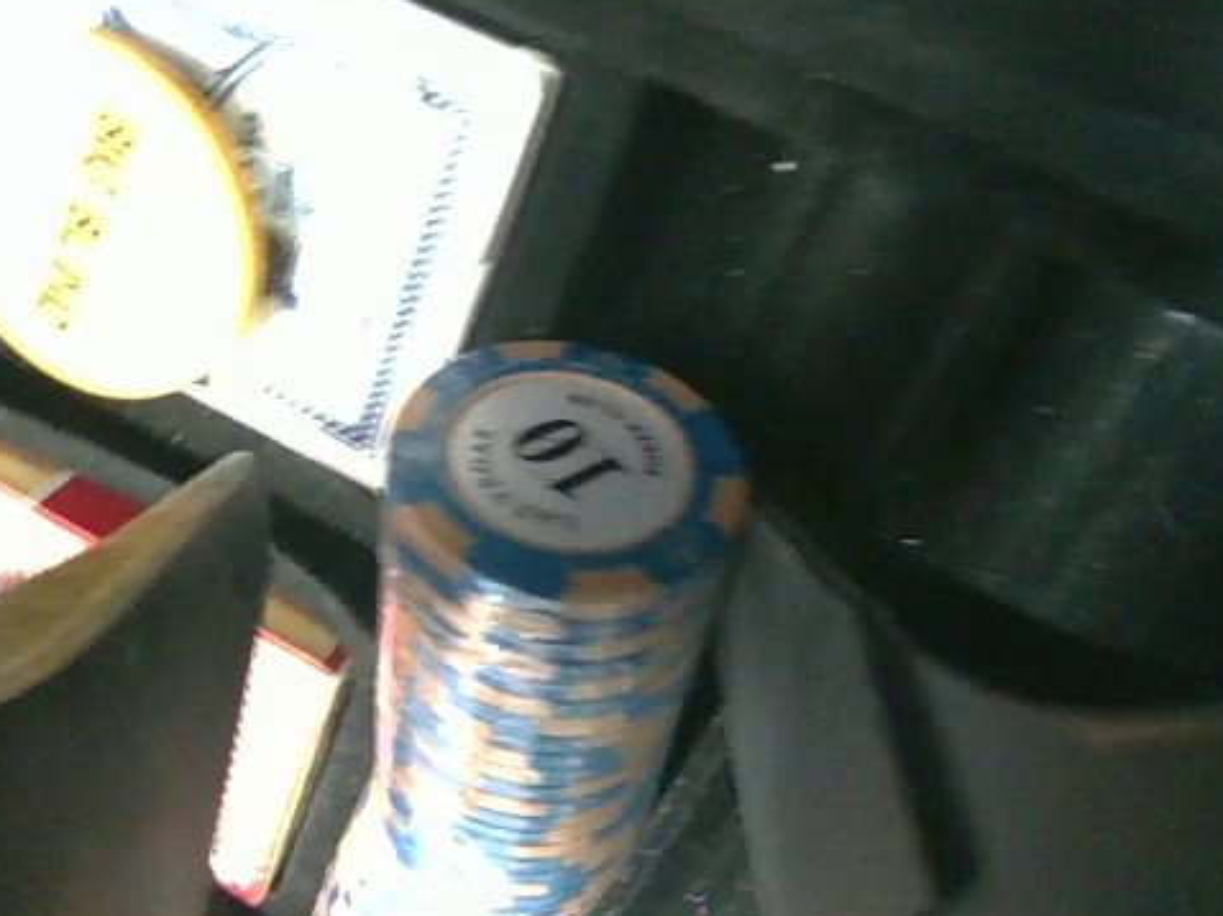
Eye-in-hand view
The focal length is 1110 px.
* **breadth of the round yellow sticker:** 3.8cm.
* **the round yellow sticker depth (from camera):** 13.8cm.
